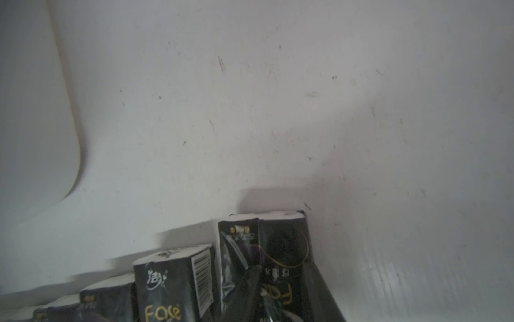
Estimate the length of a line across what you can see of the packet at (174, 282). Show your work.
Actual size ≈ 4.1 cm
Edge pixels: (135, 283), (212, 282)
Apparent size = √((212 − 135)² + (283 − 282)²) = 77 px
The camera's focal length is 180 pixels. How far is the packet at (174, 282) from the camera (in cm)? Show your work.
Distance = focal length × actual size ÷ apparent size = 180 × 4.1 ÷ 77 = 9.6 cm
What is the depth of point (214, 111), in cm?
12.1
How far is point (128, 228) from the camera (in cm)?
13.6
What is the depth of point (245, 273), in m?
0.081
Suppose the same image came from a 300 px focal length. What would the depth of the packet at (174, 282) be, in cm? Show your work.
Distance = focal length × actual size ÷ apparent size = 300 × 4.1 ÷ 77 = 16.0 cm
